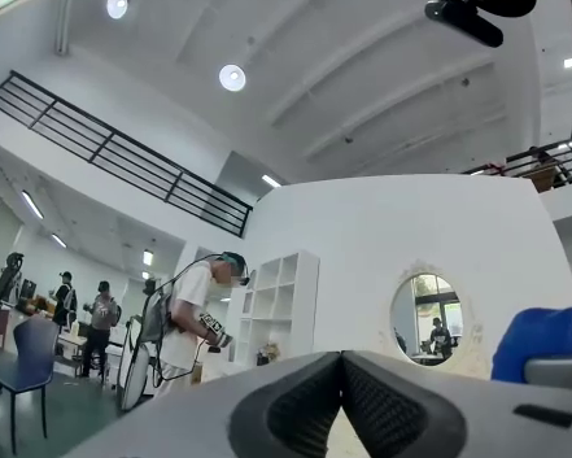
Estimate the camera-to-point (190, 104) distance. About 4.11 m.
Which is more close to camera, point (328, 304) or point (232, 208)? Point (328, 304).
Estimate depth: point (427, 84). About 3.01 m.
